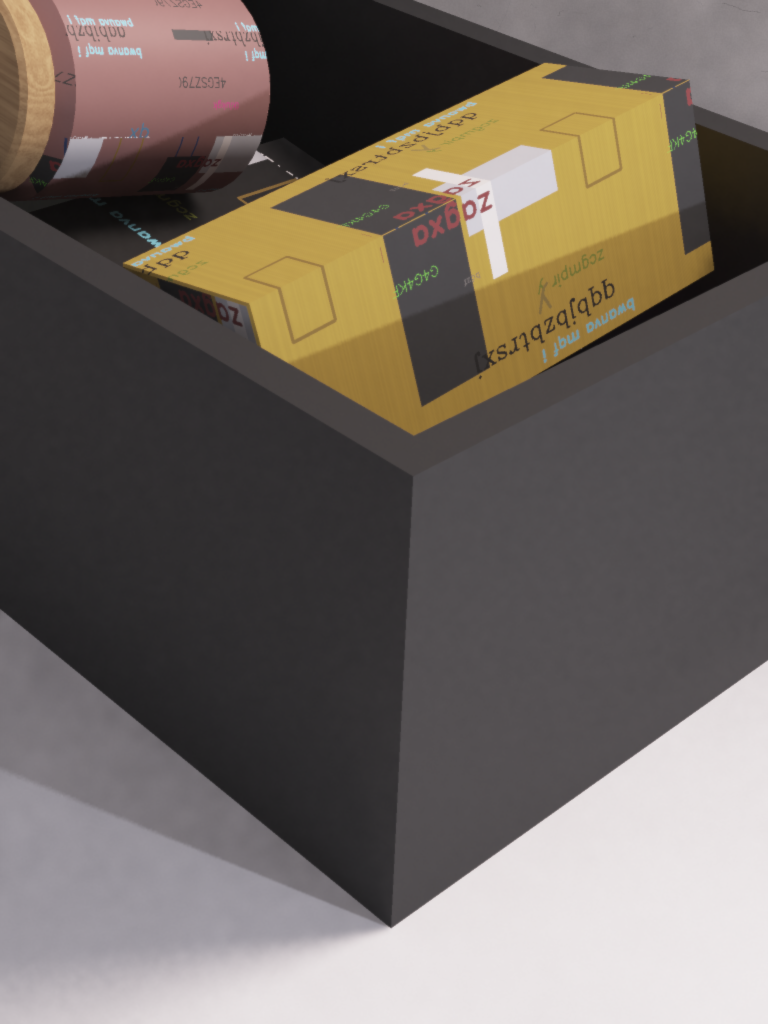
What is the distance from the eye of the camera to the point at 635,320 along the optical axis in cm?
71.8

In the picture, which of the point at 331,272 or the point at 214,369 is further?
the point at 331,272

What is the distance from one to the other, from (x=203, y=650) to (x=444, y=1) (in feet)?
1.61

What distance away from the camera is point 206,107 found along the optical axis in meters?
0.66

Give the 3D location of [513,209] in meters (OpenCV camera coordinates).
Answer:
(0.042, -0.099, 0.578)

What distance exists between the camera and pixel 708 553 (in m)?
0.59

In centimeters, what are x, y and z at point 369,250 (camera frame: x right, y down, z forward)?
(-0.4, -8.1, 54.5)

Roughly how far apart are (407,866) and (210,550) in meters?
0.12

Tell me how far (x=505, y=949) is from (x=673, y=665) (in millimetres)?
122

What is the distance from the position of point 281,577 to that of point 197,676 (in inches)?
3.04

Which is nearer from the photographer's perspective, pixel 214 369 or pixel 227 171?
pixel 214 369

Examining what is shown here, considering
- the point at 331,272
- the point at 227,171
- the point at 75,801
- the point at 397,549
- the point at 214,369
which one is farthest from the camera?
the point at 227,171

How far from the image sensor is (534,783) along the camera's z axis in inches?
22.77

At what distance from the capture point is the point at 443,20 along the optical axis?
2.432ft

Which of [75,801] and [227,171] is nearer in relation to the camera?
[75,801]

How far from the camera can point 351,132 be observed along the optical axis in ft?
2.63

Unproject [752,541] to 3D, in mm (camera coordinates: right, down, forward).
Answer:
(128, 10, 614)

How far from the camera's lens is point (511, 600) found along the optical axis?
518 millimetres

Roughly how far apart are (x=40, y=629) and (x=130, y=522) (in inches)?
4.04

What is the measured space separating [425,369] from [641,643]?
116 millimetres

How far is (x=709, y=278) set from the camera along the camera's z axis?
0.68m

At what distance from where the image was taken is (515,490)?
0.49m

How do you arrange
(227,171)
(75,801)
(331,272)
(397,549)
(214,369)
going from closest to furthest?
(397,549), (214,369), (331,272), (75,801), (227,171)
